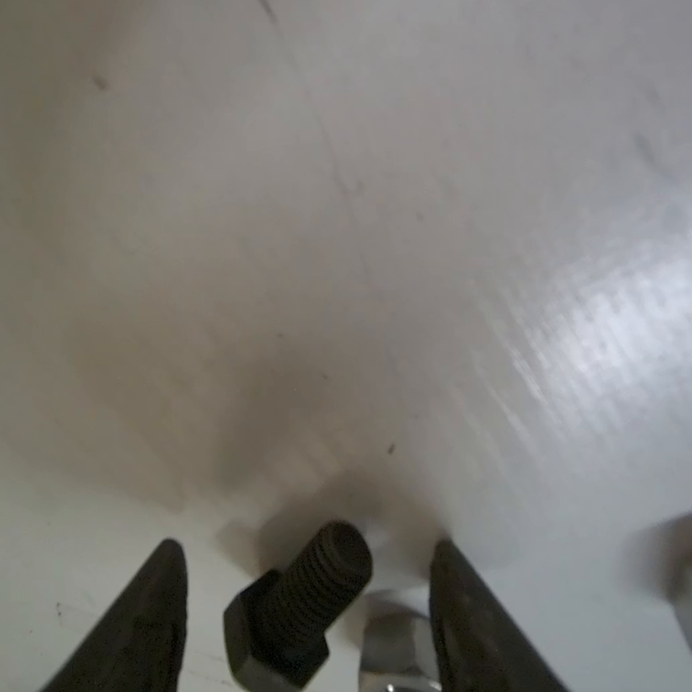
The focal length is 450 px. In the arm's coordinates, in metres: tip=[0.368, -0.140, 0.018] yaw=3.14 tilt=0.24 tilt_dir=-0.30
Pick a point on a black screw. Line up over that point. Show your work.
Black screw: at (295, 611)
Where the gripper would land: (307, 576)
Gap right in the picture ≈ -0.002 m
Gap up in the picture ≈ -0.004 m
Picture right, in the arm's axes = (cos(yaw), sin(yaw)) = (cos(3.14), sin(3.14)) = (-1.000, 0.002)
Picture up, in the arm's axes = (-sin(yaw), cos(yaw)) = (-0.002, -1.000)
Move = gap right × picture right + gap up × picture up = -0.002 × (-1.000, 0.002) + (-0.004) × (-0.002, -1.000) = (0.002, 0.004) m
Goal = tip + move = (0.368, -0.140) + (0.002, 0.004) = (0.370, -0.136) m
Length of the move = √(0.002² + 0.004²) = 0.004 m
Lined up to begin with (within 0.02 m)? 0.004 < 0.02, so yes
